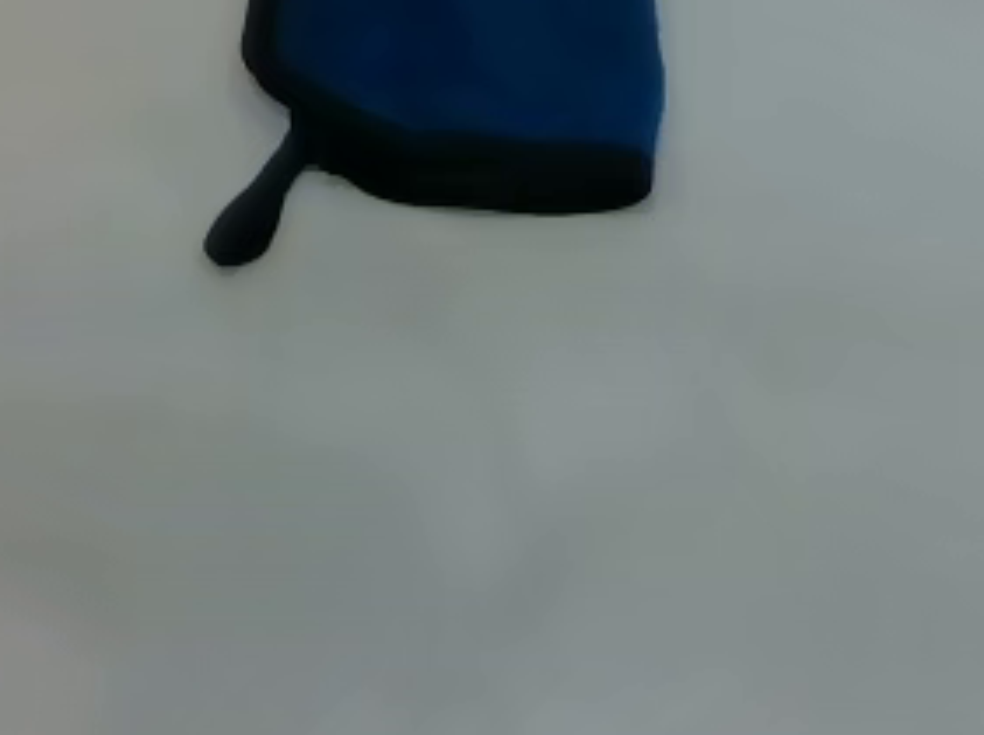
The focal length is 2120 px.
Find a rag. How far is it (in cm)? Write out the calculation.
Position in the image: (477, 15)
Endpoints: (241, 46), (661, 58)
Apparent span = sqrt((661 - 241)**2 + (58 - 46)**2) = 420 px
Real span ~ 11.4 cm
Depth = focal length * real span / apparent span = 2120 * 11.4 / 420 = 57.5 cm
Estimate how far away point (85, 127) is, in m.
0.57
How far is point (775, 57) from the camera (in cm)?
58.7
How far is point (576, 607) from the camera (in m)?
0.51
